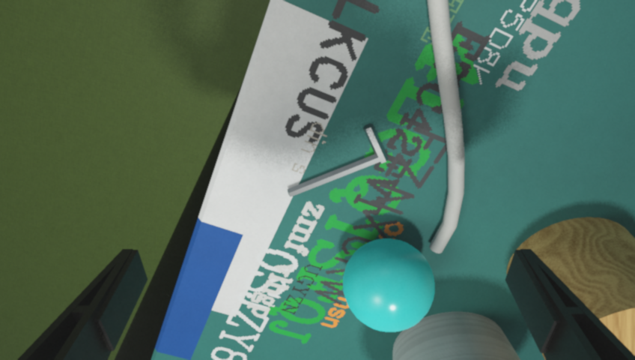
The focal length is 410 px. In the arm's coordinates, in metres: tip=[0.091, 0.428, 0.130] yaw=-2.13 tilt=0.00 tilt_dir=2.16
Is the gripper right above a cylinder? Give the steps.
Cylinder: at (593, 268)
Going straight down, the gripper lands at: (325, 162)
Error right in the picture ≈ 0.106 m
Error up in the picture ≈ -0.032 m
Picture right, in the arm's axes = (cos(yaw), sin(yaw)) = (cos(-2.13), sin(-2.13)) = (-0.531, -0.848)
Picture up, in the arm's axes = (-sin(yaw), cos(yaw)) = (0.848, -0.531)
Move = error right × picture right + error up × picture up = 0.106 × (-0.531, -0.848) + (-0.032) × (0.848, -0.531) = (-0.083, -0.073) m
Target = tip + move = (0.091, 0.428) + (-0.083, -0.073) = (0.008, 0.355) m
Distance to move = √((-0.083)² + (-0.073)²) = 0.111 m
Lined up (within 0.02 m)? 0.111 ≥ 0.02, so no
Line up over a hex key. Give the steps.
Hex key: at (349, 168)
Going straight down, the gripper lands at: (325, 162)
Error right in the picture ≈ 0.010 m
Error up in the picture ≈ -0.001 m
Picture right, in the arm's axes = (cos(yaw), sin(yaw)) = (cos(-2.13), sin(-2.13)) = (-0.531, -0.848)
Picture up, in the arm's axes = (-sin(yaw), cos(yaw)) = (0.848, -0.531)
Move = error right × picture right + error up × picture up = 0.010 × (-0.531, -0.848) + (-0.001) × (0.848, -0.531) = (-0.006, -0.008) m
Target = tip + move = (0.091, 0.428) + (-0.006, -0.008) = (0.085, 0.420) m
Distance to move = √((-0.006)² + (-0.008)²) = 0.010 m
Lined up to begin with (within 0.02 m)? 0.010 < 0.02, so yes
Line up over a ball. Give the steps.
Ball: at (389, 285)
Going straight down, the gripper lands at: (325, 162)
Error right in the picture ≈ 0.026 m
Error up in the picture ≈ -0.036 m
Picture right, in the arm's axes = (cos(yaw), sin(yaw)) = (cos(-2.13), sin(-2.13)) = (-0.531, -0.848)
Picture up, in the arm's axes = (-sin(yaw), cos(yaw)) = (0.848, -0.531)
Move = error right × picture right + error up × picture up = 0.026 × (-0.531, -0.848) + (-0.036) × (0.848, -0.531) = (-0.044, -0.003) m
Target = tip + move = (0.091, 0.428) + (-0.044, -0.003) = (0.047, 0.425) m
Distance to move = √((-0.044)² + (-0.003)²) = 0.044 m
Lined up to begin with (within 0.02 m)? 0.044 ≥ 0.02, so no
